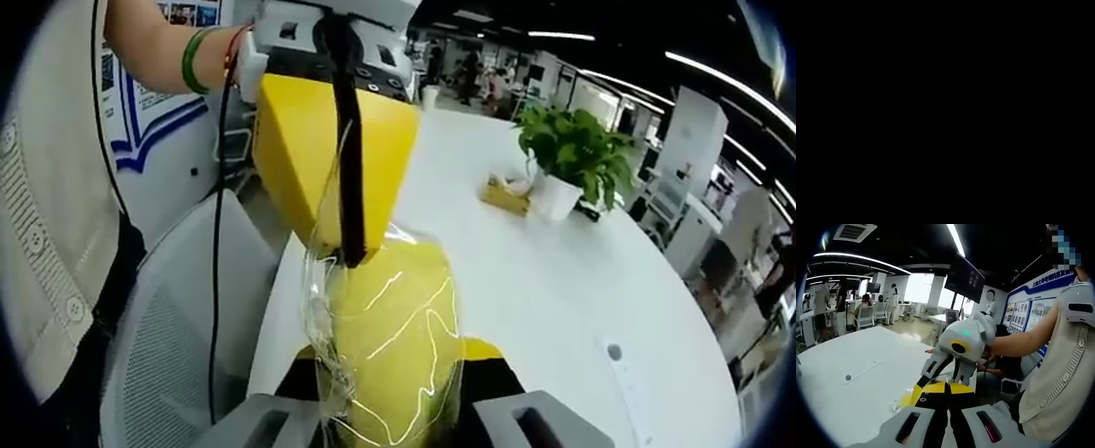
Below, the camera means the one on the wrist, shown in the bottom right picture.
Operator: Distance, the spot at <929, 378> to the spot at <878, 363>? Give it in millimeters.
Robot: About 495 mm apart.
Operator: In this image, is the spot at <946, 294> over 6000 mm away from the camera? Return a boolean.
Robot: False
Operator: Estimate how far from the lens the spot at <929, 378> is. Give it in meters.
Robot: 0.171 m.
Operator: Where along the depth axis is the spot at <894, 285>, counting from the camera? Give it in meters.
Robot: It's about 2.716 m away.
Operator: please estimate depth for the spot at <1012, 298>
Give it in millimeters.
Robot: 3100 mm from the camera.
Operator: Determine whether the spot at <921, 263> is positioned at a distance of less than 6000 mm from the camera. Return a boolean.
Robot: True
